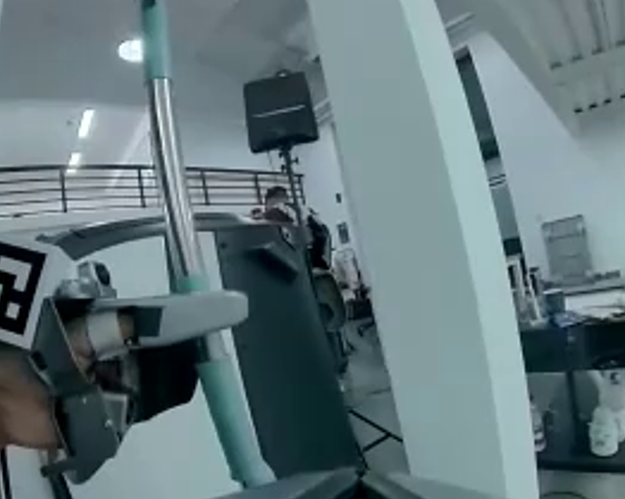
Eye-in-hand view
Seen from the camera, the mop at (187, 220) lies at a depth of twenty-six centimetres.
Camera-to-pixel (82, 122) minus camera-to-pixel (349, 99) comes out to five hundred ten centimetres.
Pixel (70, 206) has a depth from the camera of five hundred forty-five centimetres.
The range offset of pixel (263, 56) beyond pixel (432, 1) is five hundred seventy-four centimetres.
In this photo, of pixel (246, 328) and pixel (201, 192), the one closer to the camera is pixel (246, 328).
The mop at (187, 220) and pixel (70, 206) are six hundred fifty centimetres apart.
